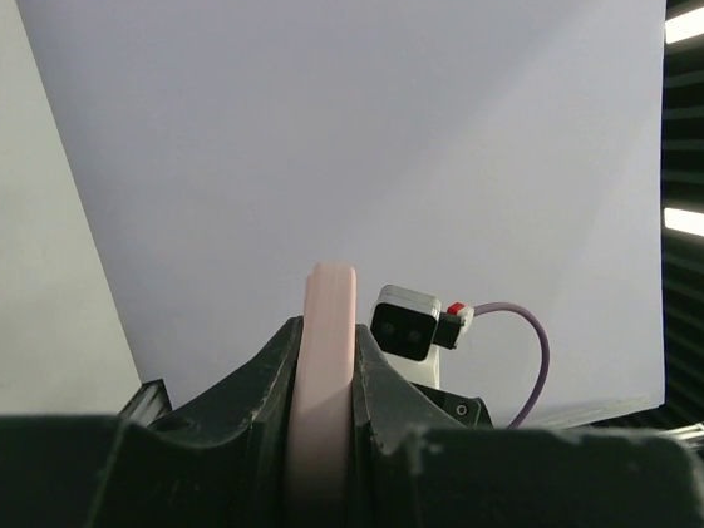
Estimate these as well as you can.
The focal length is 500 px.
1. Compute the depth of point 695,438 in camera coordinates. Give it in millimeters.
841 mm.
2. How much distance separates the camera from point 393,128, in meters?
0.765 m.
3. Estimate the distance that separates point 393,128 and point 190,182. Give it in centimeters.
32.1 cm.
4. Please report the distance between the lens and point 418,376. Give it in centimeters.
33.3 cm.
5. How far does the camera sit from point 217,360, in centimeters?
82.3 cm.
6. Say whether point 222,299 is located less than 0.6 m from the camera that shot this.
Nope.
